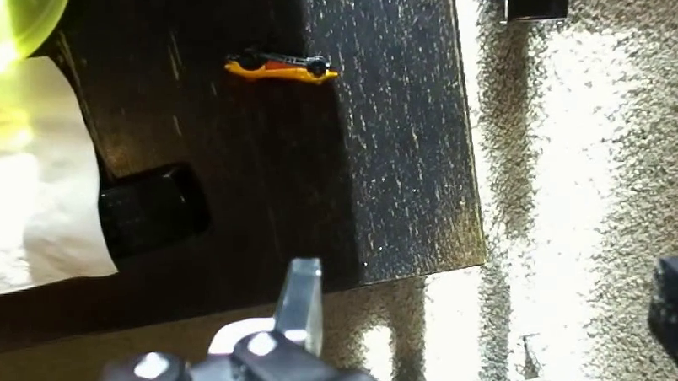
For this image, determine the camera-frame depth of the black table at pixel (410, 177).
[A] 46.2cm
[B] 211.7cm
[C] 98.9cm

[A]

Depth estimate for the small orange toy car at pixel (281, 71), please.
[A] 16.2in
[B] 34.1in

[A]

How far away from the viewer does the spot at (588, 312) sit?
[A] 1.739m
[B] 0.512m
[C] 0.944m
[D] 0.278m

[C]

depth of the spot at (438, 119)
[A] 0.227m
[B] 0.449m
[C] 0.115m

[B]

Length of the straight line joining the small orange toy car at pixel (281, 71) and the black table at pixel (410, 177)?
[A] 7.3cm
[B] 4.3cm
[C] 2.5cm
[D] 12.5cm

[D]

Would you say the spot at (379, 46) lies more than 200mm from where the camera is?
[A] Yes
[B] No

[A]

